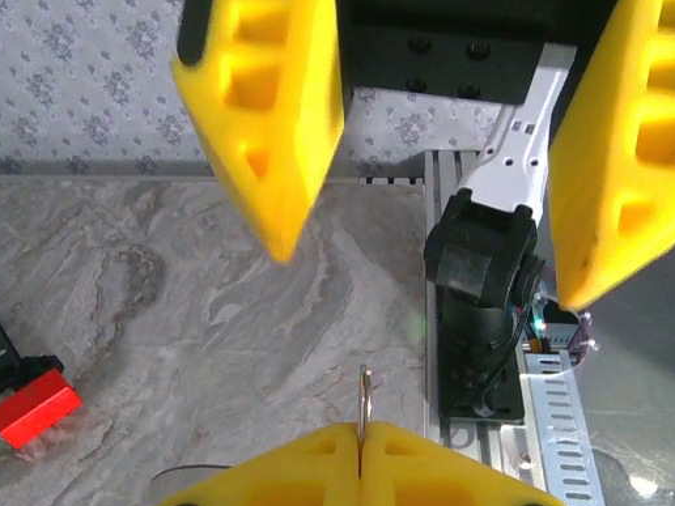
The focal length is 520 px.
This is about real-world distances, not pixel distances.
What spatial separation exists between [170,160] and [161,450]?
0.493 m

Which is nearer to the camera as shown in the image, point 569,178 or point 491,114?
point 569,178

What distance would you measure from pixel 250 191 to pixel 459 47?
3.11 inches

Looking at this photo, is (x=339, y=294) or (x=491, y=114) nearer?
(x=339, y=294)

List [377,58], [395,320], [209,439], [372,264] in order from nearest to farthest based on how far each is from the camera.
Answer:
[377,58]
[209,439]
[395,320]
[372,264]

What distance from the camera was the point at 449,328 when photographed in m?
0.458

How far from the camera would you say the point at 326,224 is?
619mm

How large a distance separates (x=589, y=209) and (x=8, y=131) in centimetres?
90.8

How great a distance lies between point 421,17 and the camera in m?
0.133

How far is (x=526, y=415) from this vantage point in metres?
0.422

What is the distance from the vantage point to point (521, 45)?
0.131 meters

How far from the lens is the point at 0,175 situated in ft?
2.482

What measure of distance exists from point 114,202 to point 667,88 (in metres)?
0.693

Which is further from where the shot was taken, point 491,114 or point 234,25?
point 491,114

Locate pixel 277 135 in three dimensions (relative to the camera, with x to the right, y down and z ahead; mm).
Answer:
(-10, -21, 91)

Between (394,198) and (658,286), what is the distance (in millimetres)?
308

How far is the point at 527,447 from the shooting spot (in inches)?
15.77

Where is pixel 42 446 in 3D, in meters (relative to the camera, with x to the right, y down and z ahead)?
(-0.249, 0.163, 0.433)

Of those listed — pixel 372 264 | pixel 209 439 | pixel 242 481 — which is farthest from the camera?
pixel 372 264

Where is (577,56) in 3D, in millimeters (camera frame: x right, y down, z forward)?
(60, -49, 126)

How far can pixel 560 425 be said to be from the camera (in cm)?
41.3

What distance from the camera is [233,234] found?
61.9cm

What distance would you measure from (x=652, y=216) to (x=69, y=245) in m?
0.661
